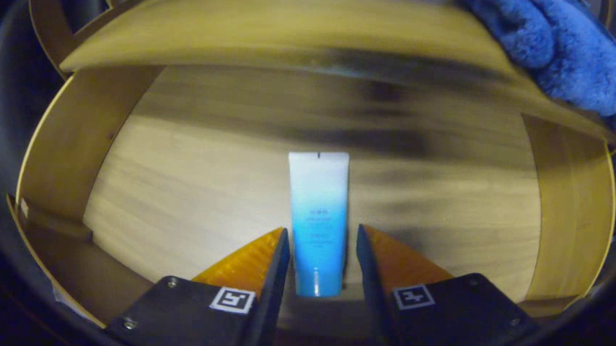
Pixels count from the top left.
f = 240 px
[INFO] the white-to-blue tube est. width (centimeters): 3.3
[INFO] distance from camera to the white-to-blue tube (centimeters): 13.0
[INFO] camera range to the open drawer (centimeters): 16.4
